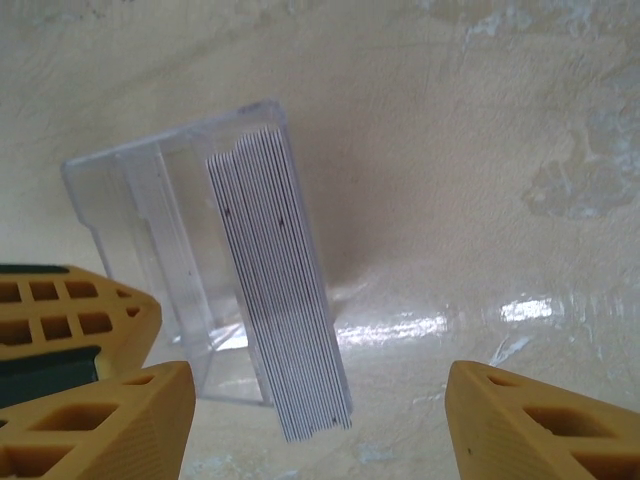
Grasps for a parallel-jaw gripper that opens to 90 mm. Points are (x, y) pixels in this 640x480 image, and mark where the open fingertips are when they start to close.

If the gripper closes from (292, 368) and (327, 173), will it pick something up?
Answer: No

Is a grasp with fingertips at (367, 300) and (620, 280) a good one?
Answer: No

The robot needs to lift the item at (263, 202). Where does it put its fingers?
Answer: [[224, 286], [398, 260]]

